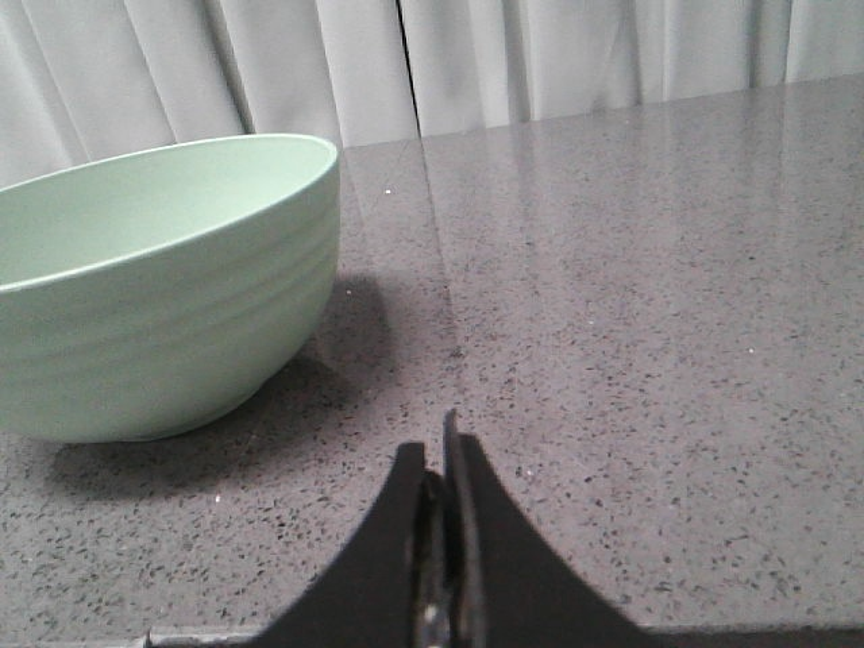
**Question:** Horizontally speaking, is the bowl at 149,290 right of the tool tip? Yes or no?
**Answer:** no

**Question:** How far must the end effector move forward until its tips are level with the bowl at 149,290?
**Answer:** around 10.2 centimetres

